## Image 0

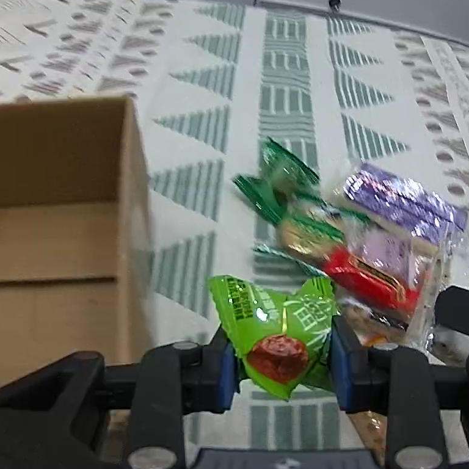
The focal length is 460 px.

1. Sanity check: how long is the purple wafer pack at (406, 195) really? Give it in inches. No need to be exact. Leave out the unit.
4
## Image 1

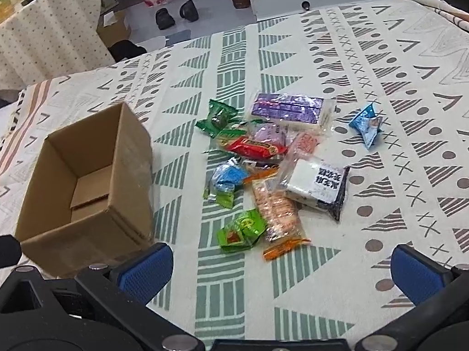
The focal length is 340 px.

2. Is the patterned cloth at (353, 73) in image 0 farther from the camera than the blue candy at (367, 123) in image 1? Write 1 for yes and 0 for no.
1
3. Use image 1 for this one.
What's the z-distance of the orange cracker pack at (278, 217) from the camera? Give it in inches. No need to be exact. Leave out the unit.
14
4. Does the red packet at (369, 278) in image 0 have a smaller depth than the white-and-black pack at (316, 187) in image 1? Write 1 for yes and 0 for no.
1
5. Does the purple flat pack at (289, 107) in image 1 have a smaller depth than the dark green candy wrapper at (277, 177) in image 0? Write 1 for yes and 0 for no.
0
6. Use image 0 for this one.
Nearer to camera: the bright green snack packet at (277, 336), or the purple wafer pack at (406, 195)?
bright green snack packet
